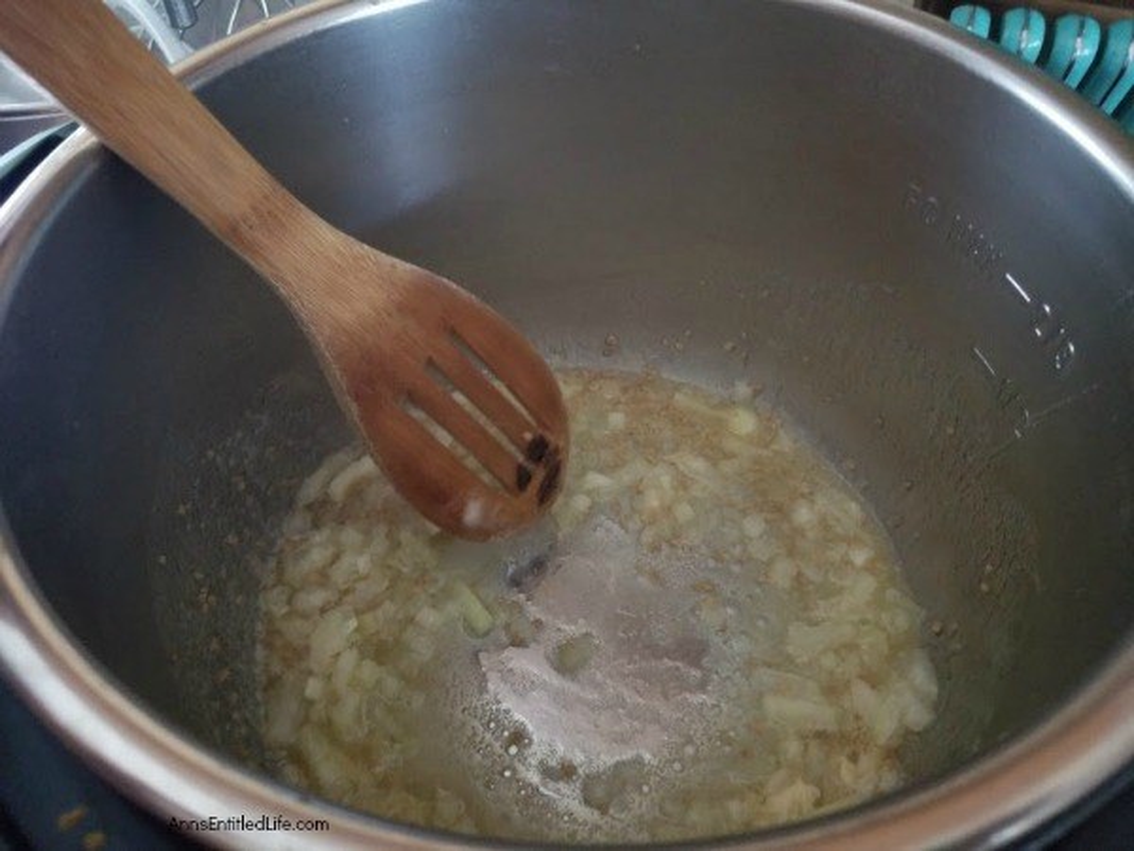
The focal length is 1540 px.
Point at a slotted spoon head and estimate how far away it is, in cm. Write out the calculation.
Pixel: (448, 401)
Endpoints: (354, 273), (535, 519)
Apparent size = √((535 - 354)² + (519 - 273)²) = 305 px
Physical size ≈ 7.5 cm
Distance = focal length × physical size / apparent size = 1540 × 7.5 / 305 = 37.9 cm
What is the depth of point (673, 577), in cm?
40.9
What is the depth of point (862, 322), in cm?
41.4
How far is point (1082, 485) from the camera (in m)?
0.34
